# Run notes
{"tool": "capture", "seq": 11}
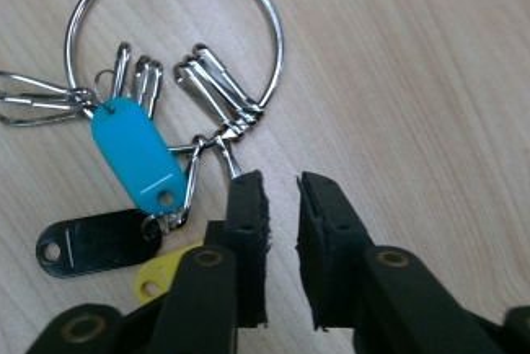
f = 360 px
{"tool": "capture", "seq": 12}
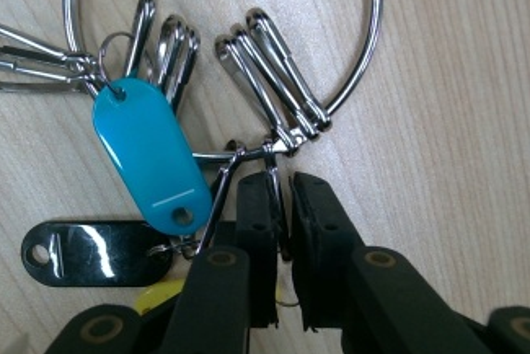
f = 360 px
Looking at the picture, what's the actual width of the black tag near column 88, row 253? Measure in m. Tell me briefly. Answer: For the black tag near column 88, row 253, the width is 0.021 meters.
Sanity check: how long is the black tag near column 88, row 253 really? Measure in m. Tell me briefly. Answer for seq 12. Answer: The longest measurement of the black tag near column 88, row 253 is around 0.048 meters.
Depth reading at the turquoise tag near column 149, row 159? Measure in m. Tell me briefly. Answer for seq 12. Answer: Along the camera's viewing axis, the turquoise tag near column 149, row 159 is 0.097 meters out.
